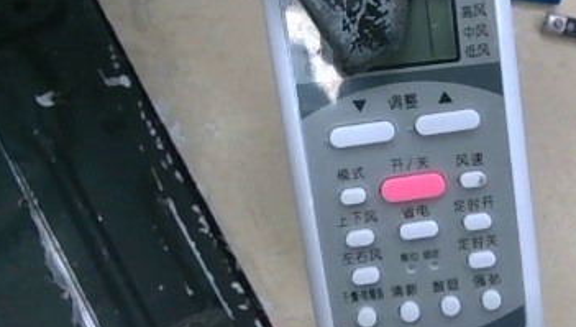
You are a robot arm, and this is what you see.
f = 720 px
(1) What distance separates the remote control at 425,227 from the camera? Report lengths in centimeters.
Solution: About 15.7 centimeters
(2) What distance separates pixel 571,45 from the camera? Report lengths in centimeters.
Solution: About 34.3 centimeters
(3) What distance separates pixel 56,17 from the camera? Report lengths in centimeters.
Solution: About 35.7 centimeters
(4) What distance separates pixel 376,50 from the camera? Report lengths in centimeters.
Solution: About 14.8 centimeters
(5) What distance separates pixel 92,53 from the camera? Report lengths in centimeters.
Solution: About 35.6 centimeters
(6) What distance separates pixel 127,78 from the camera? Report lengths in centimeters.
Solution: About 35.3 centimeters
